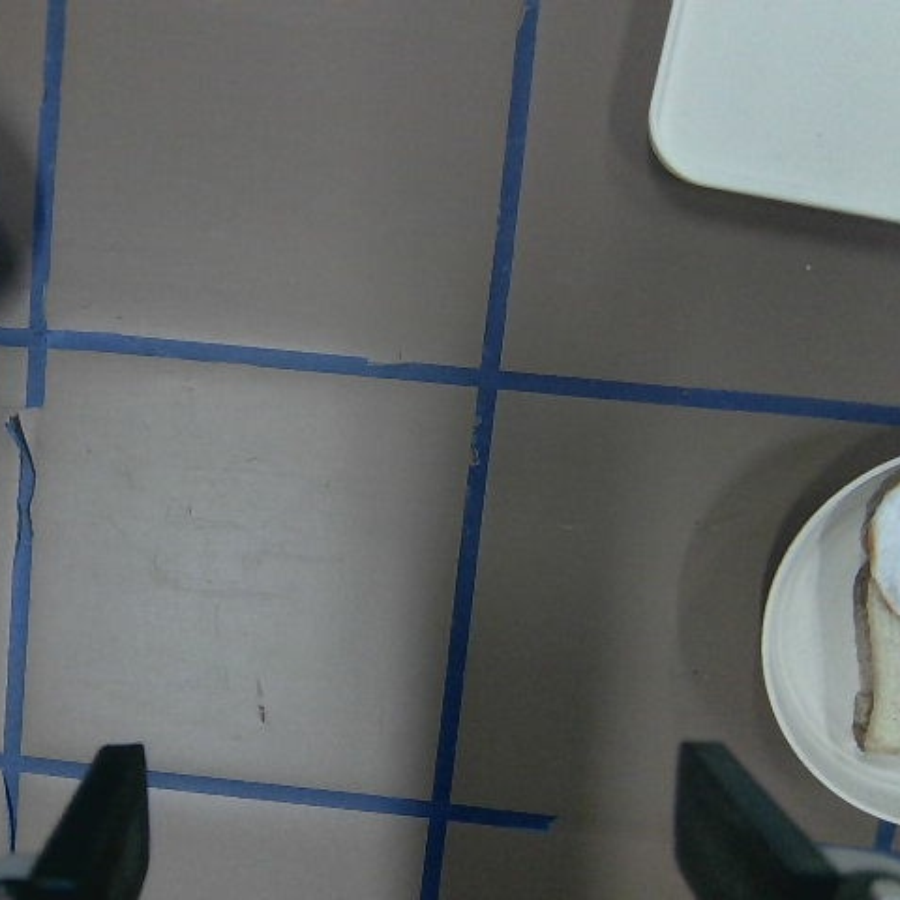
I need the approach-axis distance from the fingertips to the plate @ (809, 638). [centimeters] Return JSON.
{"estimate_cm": 28.9}

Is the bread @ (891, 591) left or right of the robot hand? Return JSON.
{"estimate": "right"}

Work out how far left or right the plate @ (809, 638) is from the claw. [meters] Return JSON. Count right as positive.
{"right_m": 0.232}

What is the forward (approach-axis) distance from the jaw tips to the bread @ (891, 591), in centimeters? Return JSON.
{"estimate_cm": 27.0}

